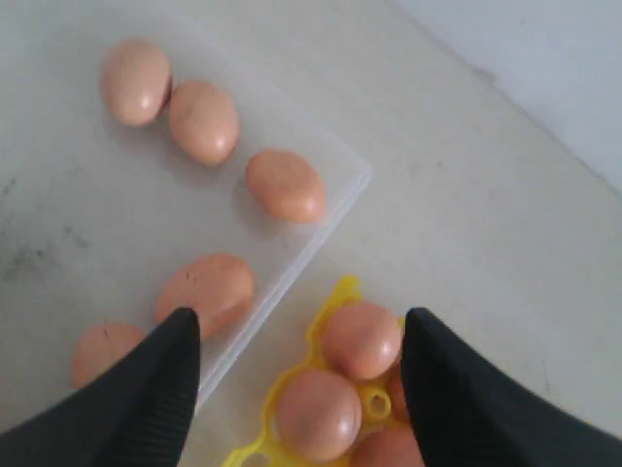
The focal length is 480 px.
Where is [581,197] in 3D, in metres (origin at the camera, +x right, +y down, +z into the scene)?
(0.243, -0.012, 0.432)

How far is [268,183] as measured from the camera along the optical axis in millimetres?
290

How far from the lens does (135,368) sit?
8.8cm

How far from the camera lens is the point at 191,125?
0.937 feet

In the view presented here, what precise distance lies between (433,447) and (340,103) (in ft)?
1.034

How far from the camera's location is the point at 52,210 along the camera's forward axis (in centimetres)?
28.0

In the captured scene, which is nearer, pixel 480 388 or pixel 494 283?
pixel 480 388

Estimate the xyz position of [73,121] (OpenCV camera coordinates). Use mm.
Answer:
(-150, -58, 307)

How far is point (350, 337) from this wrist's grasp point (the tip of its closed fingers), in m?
0.138

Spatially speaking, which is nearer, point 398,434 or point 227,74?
point 398,434

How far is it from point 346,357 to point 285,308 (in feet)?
0.212

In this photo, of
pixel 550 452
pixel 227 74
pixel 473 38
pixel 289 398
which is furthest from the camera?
pixel 473 38

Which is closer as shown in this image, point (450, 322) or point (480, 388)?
point (480, 388)

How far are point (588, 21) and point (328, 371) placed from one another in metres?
0.321

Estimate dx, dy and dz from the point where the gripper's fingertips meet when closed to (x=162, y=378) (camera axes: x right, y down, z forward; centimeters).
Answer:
(-2.7, 0.0, -2.9)

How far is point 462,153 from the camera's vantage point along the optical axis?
408 mm

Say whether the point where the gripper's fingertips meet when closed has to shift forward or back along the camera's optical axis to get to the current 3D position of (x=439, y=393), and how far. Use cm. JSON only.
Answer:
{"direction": "back", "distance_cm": 2.1}

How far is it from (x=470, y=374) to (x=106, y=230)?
249mm

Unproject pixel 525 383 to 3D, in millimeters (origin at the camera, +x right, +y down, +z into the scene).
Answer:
(154, 123, 345)

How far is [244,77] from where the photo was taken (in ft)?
1.188

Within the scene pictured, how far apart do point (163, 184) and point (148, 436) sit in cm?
24.1

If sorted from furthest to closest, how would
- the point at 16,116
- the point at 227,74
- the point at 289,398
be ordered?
the point at 227,74 > the point at 16,116 > the point at 289,398

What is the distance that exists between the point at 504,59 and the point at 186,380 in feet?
1.354

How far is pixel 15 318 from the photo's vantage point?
25.3 cm

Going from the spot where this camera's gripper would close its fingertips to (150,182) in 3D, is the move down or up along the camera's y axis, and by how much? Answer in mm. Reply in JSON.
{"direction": "up", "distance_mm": 51}

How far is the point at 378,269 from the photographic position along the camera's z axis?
0.338 metres

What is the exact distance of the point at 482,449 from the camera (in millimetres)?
79
